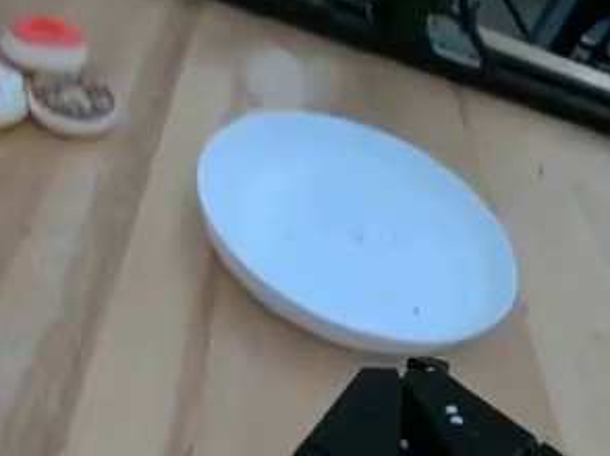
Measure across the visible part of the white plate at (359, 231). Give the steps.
Actual span ≈ 18.7 cm
Opposite edges: (199, 157), (509, 312)
Span in pixels = sqrt((509 - 199)^2 + (312 - 157)^2) = 347 px
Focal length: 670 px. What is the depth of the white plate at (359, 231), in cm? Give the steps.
Depth = focal length * actual span / span in pixels = 670 * 18.7 / 347 = 36.1 cm
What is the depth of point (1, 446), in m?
0.234
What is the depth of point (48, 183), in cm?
33.6
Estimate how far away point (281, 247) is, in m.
0.351
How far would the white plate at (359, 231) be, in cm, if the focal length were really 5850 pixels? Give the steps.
Depth = focal length * actual span / span in pixels = 5850 * 18.7 / 347 = 315.3 cm
